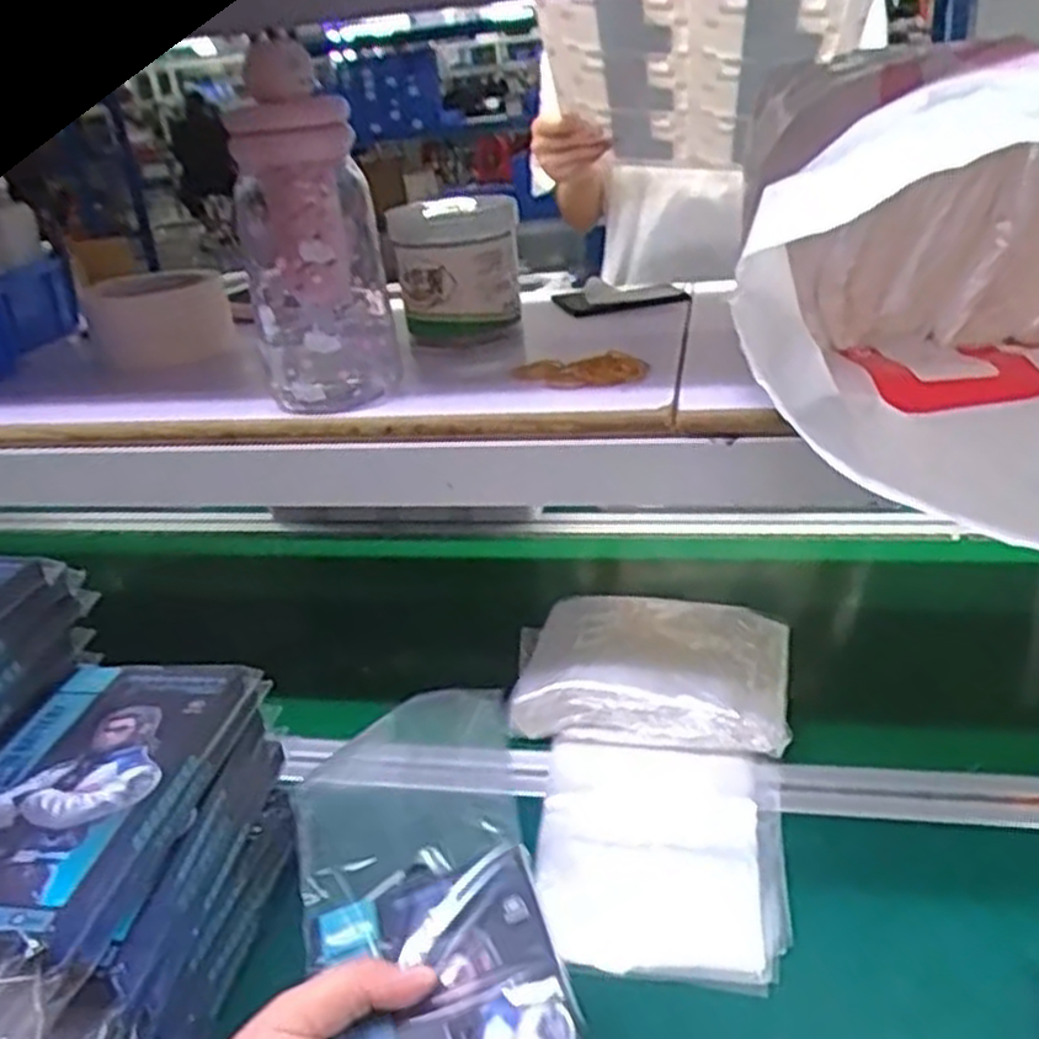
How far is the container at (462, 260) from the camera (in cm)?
65.2
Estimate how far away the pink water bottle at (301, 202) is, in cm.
55.6
